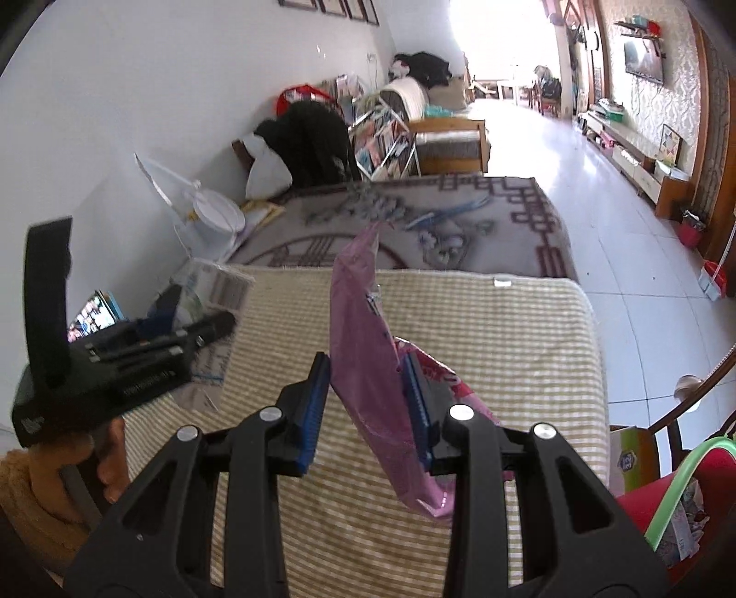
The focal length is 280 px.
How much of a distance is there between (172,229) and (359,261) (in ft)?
2.395

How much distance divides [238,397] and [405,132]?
1828 mm

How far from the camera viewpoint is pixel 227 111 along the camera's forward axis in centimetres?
74.1

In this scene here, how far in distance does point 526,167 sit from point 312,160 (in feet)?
7.075

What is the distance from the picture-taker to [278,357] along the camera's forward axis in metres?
0.380

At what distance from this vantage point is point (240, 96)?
776 millimetres

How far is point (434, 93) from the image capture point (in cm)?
249.5

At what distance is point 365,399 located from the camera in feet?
0.374

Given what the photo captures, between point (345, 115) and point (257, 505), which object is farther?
point (345, 115)

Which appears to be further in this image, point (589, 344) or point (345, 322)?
point (589, 344)

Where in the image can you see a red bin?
[663, 506]

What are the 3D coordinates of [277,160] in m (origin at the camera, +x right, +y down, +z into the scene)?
(-0.274, -0.398, 0.785)

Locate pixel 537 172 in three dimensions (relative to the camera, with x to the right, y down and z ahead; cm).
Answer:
(151.1, -101.7, 199.9)

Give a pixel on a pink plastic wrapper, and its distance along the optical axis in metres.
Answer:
(368, 350), 0.117 metres

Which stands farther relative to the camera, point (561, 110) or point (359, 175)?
point (561, 110)

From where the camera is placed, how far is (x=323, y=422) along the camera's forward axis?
0.971 ft

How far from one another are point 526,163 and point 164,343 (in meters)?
2.844

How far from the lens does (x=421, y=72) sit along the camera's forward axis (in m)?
2.414

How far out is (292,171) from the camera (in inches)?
32.26

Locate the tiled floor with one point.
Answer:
[612, 239]
